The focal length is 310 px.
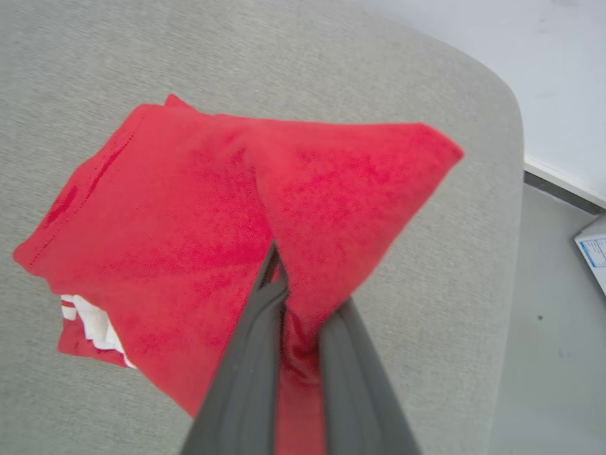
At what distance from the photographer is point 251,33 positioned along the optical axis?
0.288m

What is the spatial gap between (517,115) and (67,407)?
0.521 meters

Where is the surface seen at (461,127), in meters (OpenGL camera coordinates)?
(0.166, 0.105, -0.326)

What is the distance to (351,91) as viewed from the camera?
11.68 inches

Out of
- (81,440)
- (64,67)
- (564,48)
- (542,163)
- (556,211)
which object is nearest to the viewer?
(81,440)

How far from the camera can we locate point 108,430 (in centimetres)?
20.2

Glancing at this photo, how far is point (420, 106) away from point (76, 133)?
1.023ft

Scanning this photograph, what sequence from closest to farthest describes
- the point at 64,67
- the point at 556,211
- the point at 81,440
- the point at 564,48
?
the point at 81,440, the point at 64,67, the point at 564,48, the point at 556,211

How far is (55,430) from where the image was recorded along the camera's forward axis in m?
0.196

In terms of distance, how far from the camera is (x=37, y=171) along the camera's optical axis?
215 mm

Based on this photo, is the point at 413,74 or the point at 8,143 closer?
the point at 8,143

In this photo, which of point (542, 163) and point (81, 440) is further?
point (542, 163)

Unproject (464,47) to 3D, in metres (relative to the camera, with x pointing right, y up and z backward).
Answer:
(0.267, 0.298, -0.504)

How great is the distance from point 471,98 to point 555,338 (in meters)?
0.703

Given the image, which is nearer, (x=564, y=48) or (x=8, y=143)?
(x=8, y=143)

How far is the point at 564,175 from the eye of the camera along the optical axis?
698 mm

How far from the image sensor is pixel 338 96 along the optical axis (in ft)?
0.956

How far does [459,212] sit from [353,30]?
0.220 m

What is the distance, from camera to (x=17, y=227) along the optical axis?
0.207 m

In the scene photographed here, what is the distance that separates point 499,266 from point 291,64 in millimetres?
276

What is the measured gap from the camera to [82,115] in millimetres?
230

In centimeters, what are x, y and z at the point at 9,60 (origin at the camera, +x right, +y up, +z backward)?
(-23.6, 13.4, -22.8)

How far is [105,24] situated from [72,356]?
0.270m
